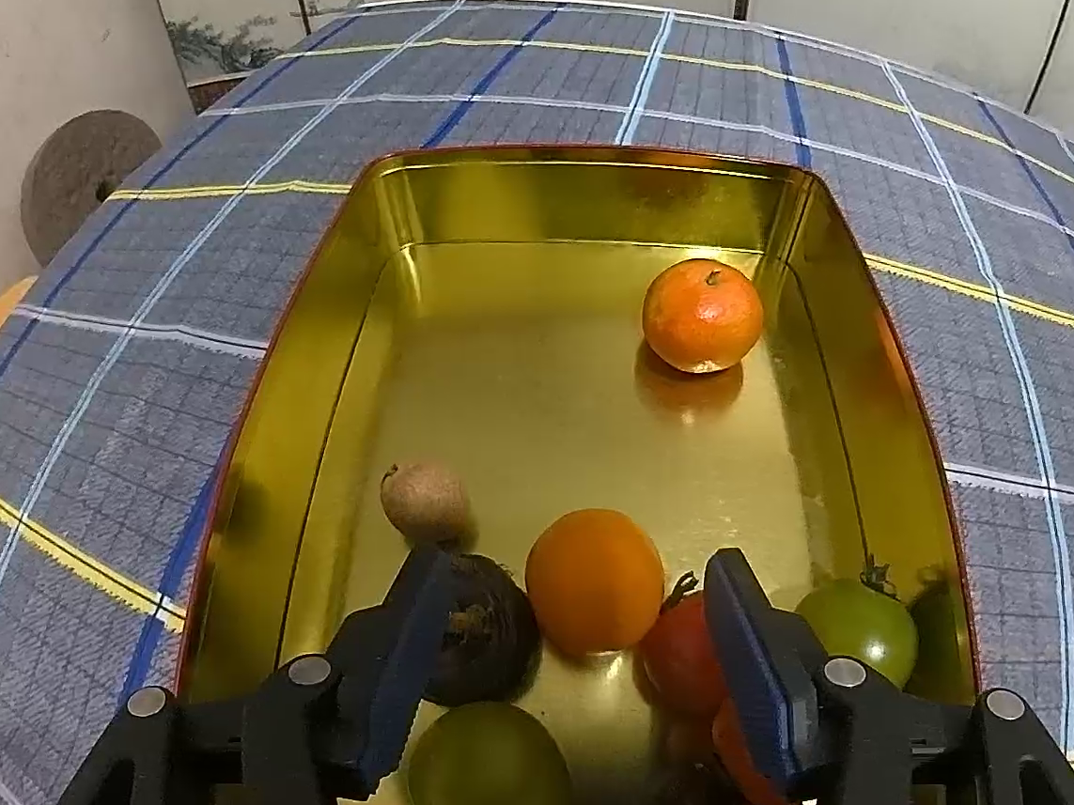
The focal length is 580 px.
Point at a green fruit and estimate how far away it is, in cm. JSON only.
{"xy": [490, 782], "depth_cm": 10.0}
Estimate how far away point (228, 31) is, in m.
1.034
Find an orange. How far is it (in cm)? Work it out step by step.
Position in the image: (595, 575)
Edges: (582, 510), (607, 650)
Size in pixels = √((607 - 582)² + (650 - 510)²) = 142 px
Physical size ≈ 3.4 cm
Depth = focal length · physical size / size in pixels = 580 · 3.4 / 142 = 13.9 cm
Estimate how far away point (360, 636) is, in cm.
8.2
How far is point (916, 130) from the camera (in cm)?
33.2
